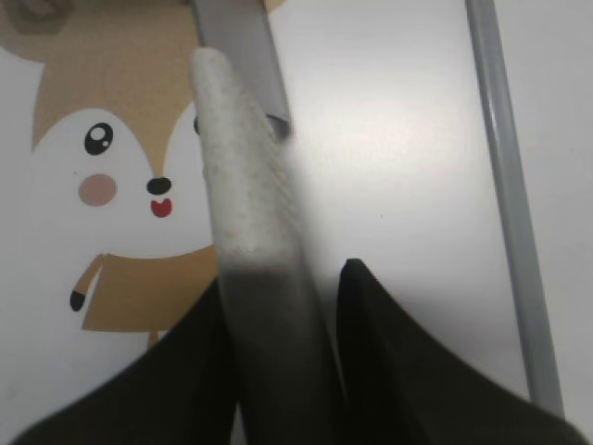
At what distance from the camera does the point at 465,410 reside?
2.41 inches

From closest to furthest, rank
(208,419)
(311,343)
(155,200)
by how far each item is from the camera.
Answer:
(208,419) < (311,343) < (155,200)

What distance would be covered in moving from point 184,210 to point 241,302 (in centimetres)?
6.8

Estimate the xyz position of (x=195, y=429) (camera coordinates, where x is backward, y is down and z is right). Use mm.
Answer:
(-63, 31, -14)

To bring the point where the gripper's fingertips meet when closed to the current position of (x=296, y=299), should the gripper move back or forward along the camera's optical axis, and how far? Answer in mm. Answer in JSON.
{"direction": "back", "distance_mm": 28}

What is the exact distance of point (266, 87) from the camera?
145 mm

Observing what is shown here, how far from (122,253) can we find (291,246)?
8.3cm

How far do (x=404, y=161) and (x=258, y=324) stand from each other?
0.07 meters

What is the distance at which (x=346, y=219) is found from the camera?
5.61 inches

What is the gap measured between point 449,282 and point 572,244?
36 millimetres

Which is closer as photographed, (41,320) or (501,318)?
(501,318)

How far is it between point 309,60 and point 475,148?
0.194 feet

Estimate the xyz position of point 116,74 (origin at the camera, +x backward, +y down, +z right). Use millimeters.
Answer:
(-161, -46, -64)

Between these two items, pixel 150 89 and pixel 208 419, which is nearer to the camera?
pixel 208 419

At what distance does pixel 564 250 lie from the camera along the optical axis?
0.13 meters

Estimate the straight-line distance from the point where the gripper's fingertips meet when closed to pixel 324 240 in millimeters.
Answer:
28

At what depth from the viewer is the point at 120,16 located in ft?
0.53

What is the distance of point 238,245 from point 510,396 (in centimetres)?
5.5

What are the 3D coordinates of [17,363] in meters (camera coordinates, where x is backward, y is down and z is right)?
(-0.160, 0.055, -0.098)

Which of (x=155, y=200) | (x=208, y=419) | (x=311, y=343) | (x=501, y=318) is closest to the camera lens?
(x=208, y=419)

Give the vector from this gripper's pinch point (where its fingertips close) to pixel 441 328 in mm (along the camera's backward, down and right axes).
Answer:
(-14, 11, 44)

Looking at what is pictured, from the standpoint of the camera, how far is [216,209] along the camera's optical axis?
0.326 ft

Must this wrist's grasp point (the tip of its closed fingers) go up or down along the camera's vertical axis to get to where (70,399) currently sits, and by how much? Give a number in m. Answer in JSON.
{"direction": "down", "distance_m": 0.040}

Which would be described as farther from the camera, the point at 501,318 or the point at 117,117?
the point at 117,117

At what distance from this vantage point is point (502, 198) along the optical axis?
0.14m

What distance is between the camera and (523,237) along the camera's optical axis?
0.13 meters

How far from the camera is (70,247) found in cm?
15.9
